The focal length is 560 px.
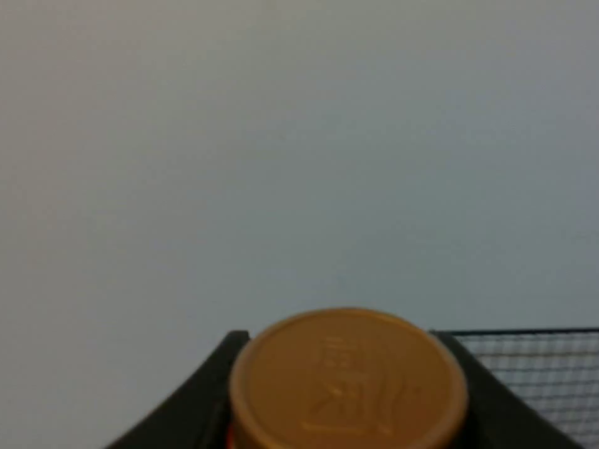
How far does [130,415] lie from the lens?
491 mm

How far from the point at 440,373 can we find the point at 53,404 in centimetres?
46.5

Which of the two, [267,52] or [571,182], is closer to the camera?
[267,52]

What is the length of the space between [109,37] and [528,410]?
351mm

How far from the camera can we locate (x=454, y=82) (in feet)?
1.323

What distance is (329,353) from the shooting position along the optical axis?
0.285 feet

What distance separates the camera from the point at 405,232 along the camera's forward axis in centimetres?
45.3

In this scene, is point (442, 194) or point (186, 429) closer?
point (186, 429)

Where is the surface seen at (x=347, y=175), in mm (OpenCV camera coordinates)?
(37, -37, 424)

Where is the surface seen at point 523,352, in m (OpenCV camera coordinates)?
(0.205, 0.117, 0.506)

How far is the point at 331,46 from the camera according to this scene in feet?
1.252

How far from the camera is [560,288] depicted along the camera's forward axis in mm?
497

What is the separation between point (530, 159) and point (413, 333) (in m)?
0.391

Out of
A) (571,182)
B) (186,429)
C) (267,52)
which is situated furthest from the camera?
(571,182)

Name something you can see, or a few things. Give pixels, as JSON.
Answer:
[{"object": "gold cap", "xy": [348, 386]}]

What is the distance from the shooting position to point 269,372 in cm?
8.5

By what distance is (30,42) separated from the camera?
359mm

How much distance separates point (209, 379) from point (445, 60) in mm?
354
